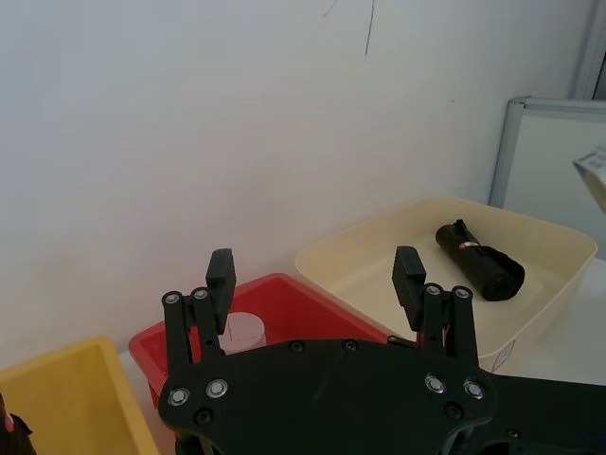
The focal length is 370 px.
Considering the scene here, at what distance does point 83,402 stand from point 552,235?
590 mm

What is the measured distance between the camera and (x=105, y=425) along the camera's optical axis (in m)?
0.325

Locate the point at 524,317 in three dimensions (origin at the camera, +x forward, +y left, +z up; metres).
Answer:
(0.465, -0.279, -0.111)

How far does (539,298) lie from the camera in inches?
19.42

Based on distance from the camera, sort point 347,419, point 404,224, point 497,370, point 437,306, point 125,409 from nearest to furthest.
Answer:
point 347,419 → point 437,306 → point 125,409 → point 497,370 → point 404,224

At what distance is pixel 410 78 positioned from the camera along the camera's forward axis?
1.766 ft

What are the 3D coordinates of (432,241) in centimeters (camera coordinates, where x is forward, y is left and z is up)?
(63.2, -22.1, -2.1)

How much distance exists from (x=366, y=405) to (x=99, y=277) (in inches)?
13.74

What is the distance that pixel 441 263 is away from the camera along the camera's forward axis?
578 mm

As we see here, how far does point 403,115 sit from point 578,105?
0.360 meters

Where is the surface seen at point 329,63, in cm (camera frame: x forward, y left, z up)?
(44.7, -3.4, 19.8)

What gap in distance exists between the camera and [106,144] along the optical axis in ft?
1.102

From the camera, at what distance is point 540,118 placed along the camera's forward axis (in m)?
0.703

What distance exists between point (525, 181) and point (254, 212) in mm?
599

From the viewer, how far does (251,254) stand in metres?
0.478

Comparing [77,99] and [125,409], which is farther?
[77,99]

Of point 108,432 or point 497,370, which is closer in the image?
point 108,432

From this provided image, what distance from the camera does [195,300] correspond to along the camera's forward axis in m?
0.152

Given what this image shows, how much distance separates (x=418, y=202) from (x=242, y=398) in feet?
1.824

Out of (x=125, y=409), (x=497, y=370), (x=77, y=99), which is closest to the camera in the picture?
(x=125, y=409)

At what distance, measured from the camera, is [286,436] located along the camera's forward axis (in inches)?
3.78

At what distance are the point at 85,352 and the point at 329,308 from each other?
22.7cm

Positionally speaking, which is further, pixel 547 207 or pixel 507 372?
pixel 547 207
